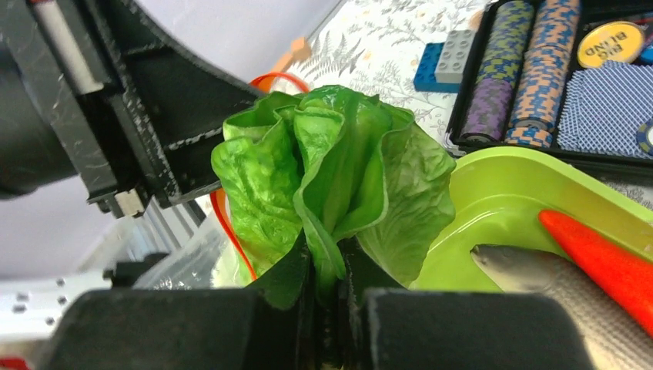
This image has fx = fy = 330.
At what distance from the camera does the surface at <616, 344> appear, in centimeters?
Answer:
Looks like 23.1 centimeters.
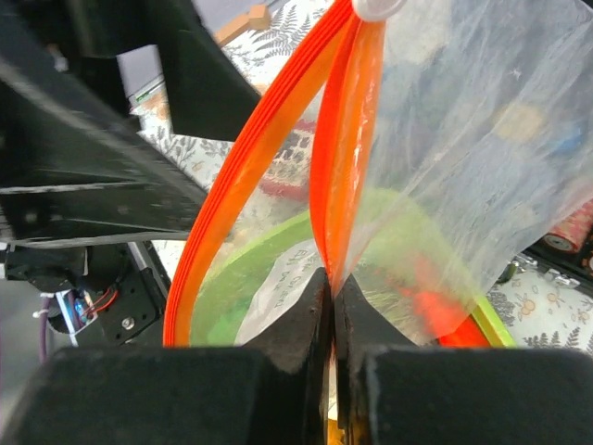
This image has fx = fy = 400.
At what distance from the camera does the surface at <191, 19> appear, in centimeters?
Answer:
Looks like 21.6 centimeters.
